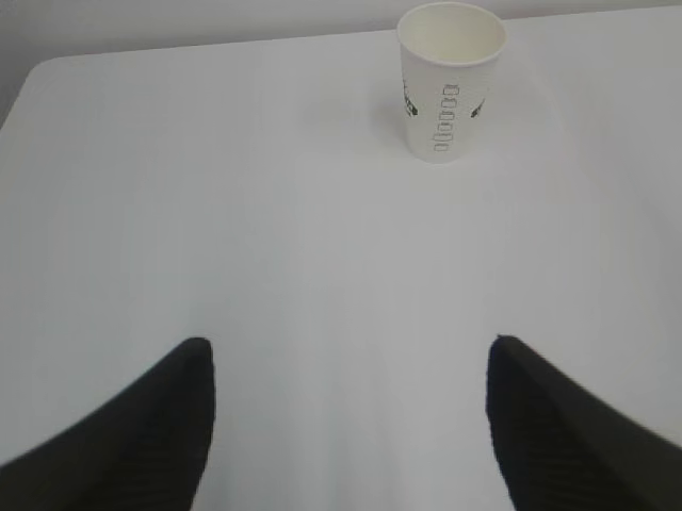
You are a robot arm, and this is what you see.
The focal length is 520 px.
Operator: If I'm looking through this camera, how far away is the spot at x=427, y=476?
Robot: I'd estimate 0.326 m.
Operator: What is the direct line distance between the spot at x=51, y=83 and the spot at x=120, y=241?
Robot: Looks like 0.266 m.
Operator: Please tell me the depth of the spot at x=415, y=58 as seen from the camera.
Robot: 0.405 m.
